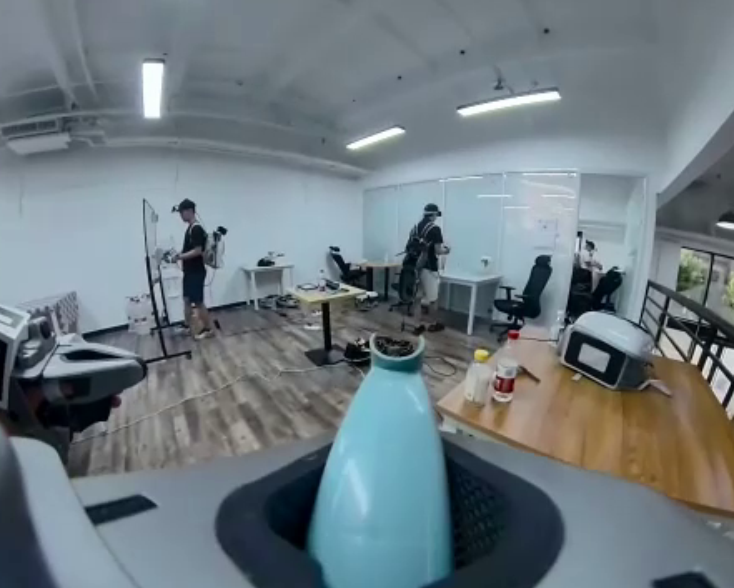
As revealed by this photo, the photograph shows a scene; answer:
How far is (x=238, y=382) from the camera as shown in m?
2.204

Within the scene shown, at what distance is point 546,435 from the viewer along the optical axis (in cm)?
51.2

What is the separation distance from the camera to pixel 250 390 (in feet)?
6.823

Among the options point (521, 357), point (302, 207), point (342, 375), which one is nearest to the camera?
point (521, 357)

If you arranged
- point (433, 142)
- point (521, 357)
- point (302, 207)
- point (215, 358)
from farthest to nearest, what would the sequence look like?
point (302, 207) → point (433, 142) → point (215, 358) → point (521, 357)

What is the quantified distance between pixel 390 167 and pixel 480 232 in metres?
2.551

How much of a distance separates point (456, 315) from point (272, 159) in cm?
457.0

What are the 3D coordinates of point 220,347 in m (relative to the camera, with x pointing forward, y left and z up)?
(2.926, 1.830, -0.638)

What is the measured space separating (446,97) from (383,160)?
2072 millimetres

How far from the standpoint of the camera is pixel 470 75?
2.623m

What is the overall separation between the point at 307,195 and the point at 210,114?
2408 millimetres

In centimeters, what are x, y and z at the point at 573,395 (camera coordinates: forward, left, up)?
(65.1, -69.7, -34.6)

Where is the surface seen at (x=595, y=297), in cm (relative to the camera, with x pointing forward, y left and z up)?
(341.5, -401.2, -1.4)

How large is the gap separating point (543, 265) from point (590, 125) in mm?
2147

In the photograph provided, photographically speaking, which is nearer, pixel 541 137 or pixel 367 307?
pixel 541 137

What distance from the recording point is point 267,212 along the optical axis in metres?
4.692

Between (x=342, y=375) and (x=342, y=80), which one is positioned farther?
(x=342, y=80)

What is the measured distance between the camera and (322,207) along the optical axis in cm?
536.2

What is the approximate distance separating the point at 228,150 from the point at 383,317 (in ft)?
12.601

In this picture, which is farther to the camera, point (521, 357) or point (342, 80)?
point (342, 80)

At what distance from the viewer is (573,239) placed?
2811 mm

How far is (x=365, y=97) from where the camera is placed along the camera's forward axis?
12.763 ft

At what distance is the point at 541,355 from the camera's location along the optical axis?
0.950 m
